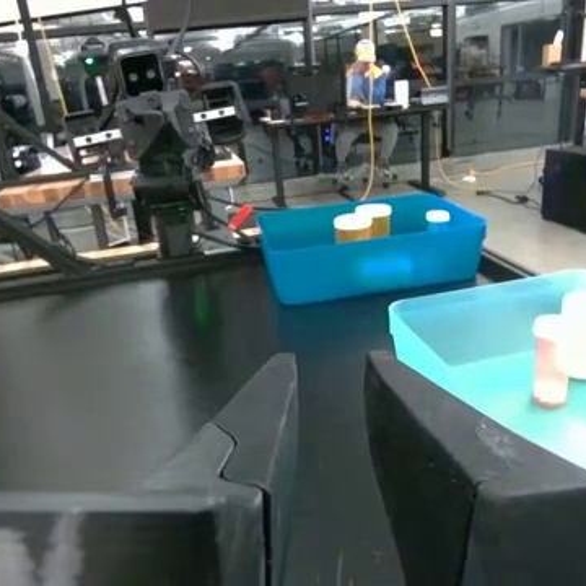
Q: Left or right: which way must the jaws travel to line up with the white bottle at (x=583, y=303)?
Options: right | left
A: right
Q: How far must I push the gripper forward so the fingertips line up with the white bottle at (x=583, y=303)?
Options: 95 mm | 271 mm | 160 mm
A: 271 mm
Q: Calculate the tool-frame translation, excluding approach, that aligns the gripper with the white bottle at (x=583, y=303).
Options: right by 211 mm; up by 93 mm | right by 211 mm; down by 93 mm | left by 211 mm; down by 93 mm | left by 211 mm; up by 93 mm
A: right by 211 mm; down by 93 mm
